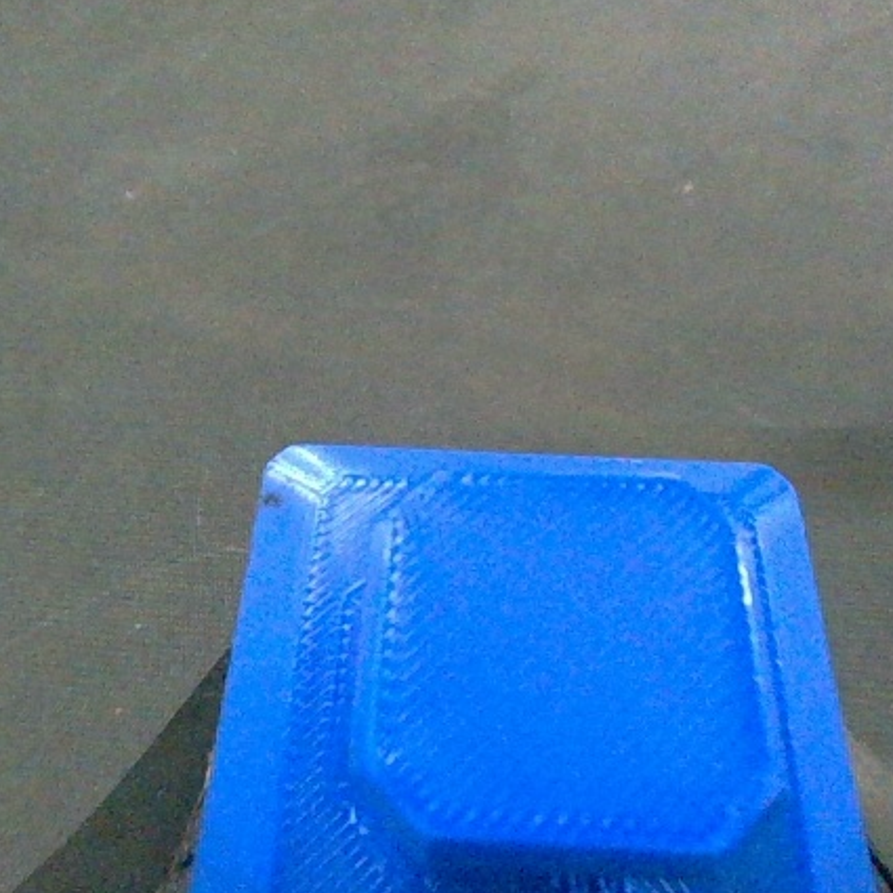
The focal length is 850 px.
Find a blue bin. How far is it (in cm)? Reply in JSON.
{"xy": [530, 700], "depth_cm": 6.1}
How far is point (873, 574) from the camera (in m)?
0.265
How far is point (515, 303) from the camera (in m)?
0.376
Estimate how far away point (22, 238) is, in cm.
44.7
